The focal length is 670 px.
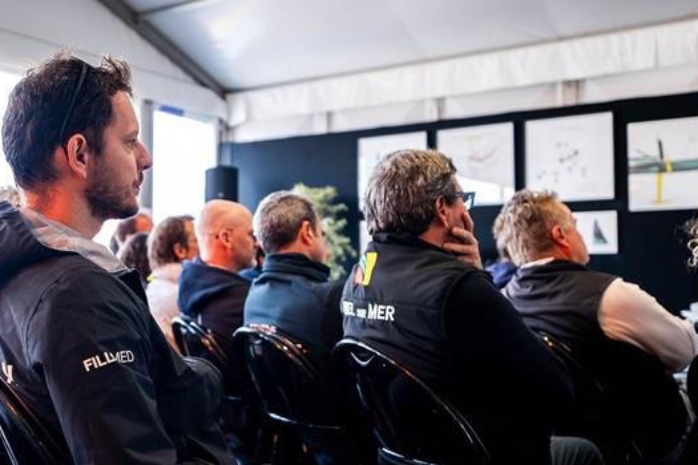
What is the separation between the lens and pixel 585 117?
230 inches

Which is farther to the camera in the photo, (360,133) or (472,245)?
(360,133)

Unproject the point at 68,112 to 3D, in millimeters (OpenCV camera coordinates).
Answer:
(-470, -202, 1131)

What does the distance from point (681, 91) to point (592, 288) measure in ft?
14.7

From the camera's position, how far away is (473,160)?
6416mm

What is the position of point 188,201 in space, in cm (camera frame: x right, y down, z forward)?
(-190, -37, 795)

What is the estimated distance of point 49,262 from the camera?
1.02 metres

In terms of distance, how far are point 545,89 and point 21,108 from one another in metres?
5.67

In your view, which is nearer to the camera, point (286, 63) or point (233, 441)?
point (233, 441)

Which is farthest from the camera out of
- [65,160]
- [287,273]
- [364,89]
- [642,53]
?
[364,89]

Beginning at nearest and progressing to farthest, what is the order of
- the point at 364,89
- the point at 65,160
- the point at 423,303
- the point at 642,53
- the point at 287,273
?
the point at 65,160 → the point at 423,303 → the point at 287,273 → the point at 642,53 → the point at 364,89

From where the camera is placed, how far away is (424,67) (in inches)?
262

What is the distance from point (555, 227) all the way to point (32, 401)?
1598 mm

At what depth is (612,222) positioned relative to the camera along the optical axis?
18.6 ft

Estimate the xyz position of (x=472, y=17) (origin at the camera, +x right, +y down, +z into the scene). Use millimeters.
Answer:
(1111, -1928, 5935)

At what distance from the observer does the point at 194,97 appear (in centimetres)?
760

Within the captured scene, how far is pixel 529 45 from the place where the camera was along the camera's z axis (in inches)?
238

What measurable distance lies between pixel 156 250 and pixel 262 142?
496 cm

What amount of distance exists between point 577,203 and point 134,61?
4625 millimetres

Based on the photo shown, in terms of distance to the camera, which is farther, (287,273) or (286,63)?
(286,63)

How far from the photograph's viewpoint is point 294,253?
2182mm

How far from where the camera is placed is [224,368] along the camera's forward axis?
222 cm

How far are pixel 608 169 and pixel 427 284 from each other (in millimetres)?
4832
